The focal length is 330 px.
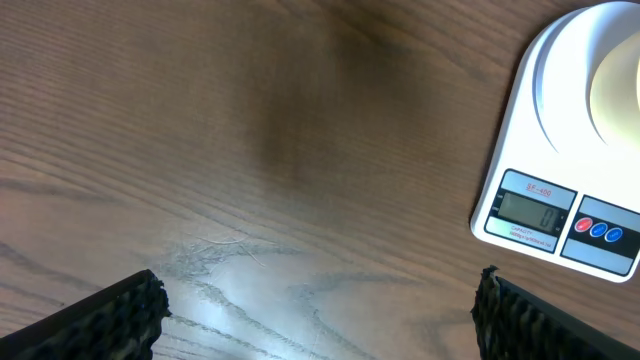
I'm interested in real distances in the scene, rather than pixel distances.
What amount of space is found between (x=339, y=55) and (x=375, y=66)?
31 millimetres

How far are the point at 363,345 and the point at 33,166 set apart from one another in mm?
288

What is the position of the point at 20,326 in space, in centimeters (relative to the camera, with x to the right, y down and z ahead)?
(-22.1, 10.7, 23.6)

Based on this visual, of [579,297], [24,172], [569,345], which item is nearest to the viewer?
[569,345]

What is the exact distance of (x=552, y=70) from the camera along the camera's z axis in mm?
248

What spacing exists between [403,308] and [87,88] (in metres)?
0.302

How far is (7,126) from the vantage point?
23.6 centimetres

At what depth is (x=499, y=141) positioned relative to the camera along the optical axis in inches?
10.39

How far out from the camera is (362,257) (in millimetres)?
265

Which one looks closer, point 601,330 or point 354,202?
point 354,202

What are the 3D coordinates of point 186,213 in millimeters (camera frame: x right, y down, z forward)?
(-105, 25, 250)

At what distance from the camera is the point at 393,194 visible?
268 millimetres

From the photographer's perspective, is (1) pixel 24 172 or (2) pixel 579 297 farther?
(2) pixel 579 297

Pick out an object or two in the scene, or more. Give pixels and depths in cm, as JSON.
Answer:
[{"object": "wooden table", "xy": [250, 119], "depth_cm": 25.6}]

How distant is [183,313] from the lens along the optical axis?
0.816 feet

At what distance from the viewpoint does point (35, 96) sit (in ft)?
0.782

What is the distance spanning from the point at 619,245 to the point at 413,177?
0.605 ft

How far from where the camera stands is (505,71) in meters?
0.281
